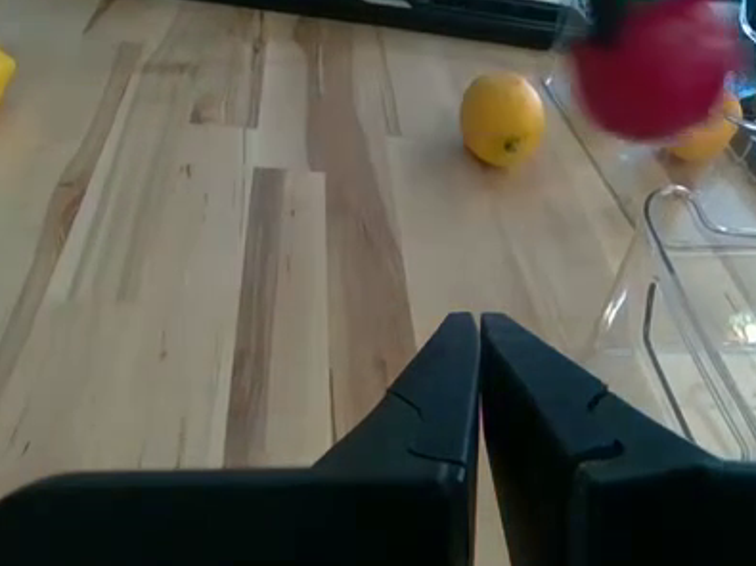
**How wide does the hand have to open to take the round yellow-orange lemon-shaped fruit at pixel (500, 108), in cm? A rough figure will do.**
6 cm

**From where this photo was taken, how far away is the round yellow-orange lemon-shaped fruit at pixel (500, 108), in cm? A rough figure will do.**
42 cm

